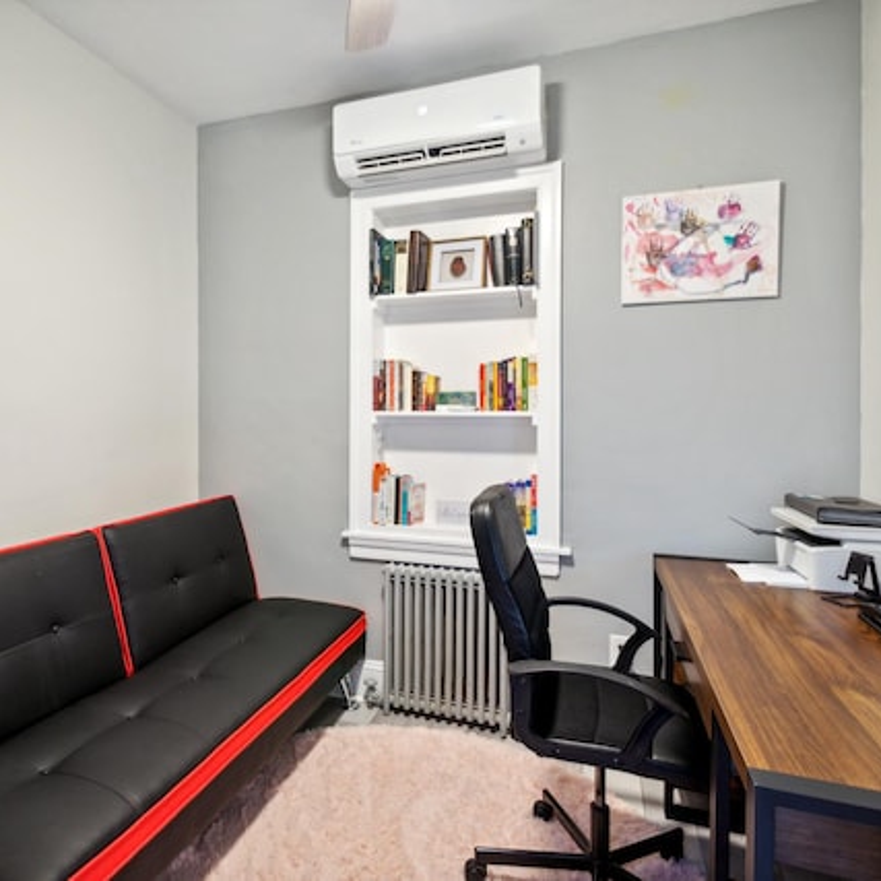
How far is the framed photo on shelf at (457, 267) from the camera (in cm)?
252.5
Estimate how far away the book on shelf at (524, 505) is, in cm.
238.1
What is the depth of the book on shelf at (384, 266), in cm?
255.7
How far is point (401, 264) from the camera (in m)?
2.590
